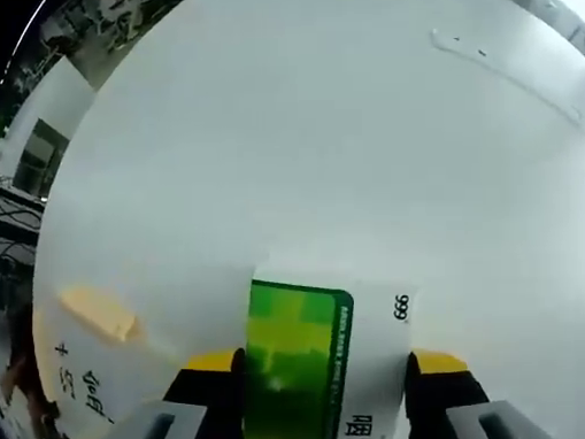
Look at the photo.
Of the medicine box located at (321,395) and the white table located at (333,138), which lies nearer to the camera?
the medicine box

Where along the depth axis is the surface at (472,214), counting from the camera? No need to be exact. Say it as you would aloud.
one hundred twenty-six millimetres

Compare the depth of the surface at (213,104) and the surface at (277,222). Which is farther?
the surface at (213,104)

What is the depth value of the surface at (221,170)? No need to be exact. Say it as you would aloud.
one hundred fifty-eight millimetres

